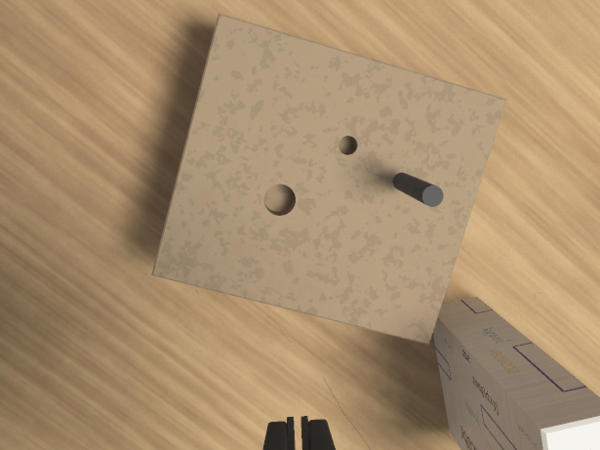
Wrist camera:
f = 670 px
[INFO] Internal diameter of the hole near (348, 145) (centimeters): 0.5
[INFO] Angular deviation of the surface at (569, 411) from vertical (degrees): 0
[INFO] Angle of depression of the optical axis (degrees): 79
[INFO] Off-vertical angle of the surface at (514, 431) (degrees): 0
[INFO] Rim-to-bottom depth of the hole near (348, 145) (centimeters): 0.7
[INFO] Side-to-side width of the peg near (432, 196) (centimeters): 0.5
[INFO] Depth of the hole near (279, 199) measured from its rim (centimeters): 0.7
